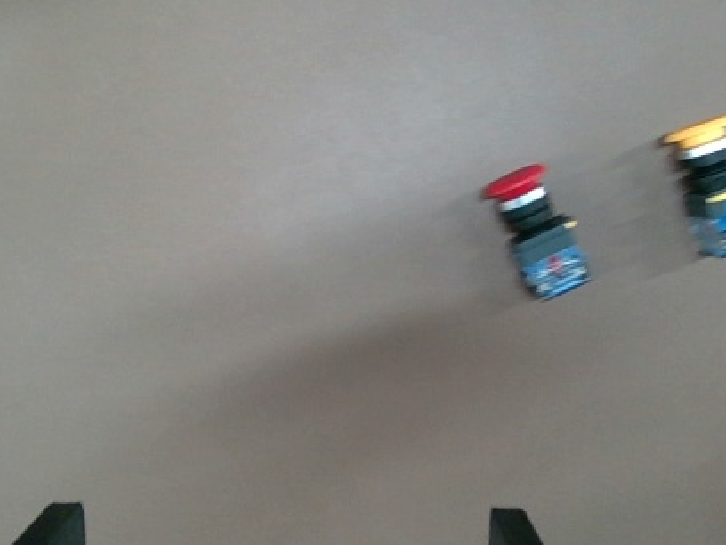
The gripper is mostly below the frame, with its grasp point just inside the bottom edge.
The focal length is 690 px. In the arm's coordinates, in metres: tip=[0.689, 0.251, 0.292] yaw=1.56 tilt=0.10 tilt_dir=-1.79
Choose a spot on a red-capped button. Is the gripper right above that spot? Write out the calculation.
Red-capped button: at (525, 178)
Going straight down, the gripper lands at: (363, 322)
Gap right in the image ~ 0.099 m
Gap up in the image ~ 0.091 m
Image right, in the arm's axes = (cos(yaw), sin(yaw)) = (cos(1.56), sin(1.56)) = (0.011, 1.000)
Image up, in the arm's axes = (-sin(yaw), cos(yaw)) = (-1.000, 0.011)
Move = gap right * image right + gap up * image up = 0.099 * (0.011, 1.000) + 0.091 * (-1.000, 0.011) = (-0.090, 0.100) m
Goal = tip + move = (0.689, 0.251) + (-0.090, 0.100) = (0.599, 0.351) m
Length of the move = sqrt((-0.090)**2 + 0.100**2) = 0.135 m
Lined up (within 0.02 m)? 0.135 >= 0.02, so no
